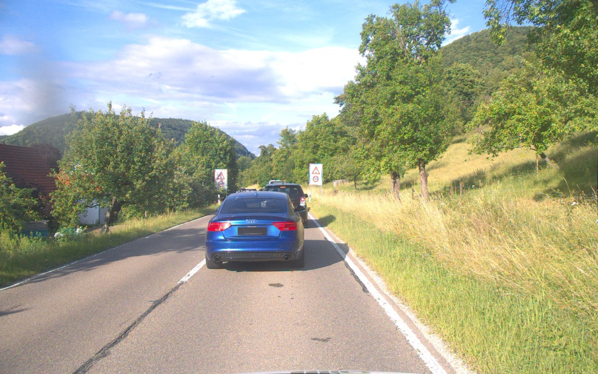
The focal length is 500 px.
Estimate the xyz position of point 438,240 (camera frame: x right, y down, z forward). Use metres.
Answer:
(2.64, 1.05, 9.86)

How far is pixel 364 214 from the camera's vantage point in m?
18.6

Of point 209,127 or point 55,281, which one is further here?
point 209,127

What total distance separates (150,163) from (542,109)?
18.7 m

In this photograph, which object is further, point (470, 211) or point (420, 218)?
point (420, 218)

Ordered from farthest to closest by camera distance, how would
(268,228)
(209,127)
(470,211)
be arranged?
(209,127) → (470,211) → (268,228)

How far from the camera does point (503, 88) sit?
21093 millimetres

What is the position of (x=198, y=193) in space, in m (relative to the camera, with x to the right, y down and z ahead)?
(-9.55, 0.83, 45.45)

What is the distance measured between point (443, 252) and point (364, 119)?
18023 millimetres

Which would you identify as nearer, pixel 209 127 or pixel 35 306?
pixel 35 306

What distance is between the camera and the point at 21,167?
154 feet

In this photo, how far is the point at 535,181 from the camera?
19.3m

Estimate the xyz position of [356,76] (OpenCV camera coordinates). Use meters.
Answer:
(2.81, -5.51, 26.99)

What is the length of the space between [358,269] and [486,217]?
2498mm

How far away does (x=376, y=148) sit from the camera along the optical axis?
2613cm

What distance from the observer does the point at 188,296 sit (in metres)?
7.07

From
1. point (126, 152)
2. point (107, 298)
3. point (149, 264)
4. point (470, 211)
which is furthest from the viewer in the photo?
point (126, 152)

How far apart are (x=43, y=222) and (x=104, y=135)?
7.71m

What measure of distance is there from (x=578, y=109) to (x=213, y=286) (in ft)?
22.5

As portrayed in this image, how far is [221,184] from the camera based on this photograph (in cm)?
5116

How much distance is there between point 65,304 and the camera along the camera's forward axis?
6.83 meters

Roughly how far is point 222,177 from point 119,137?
25307mm

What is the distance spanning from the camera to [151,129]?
26.9 meters
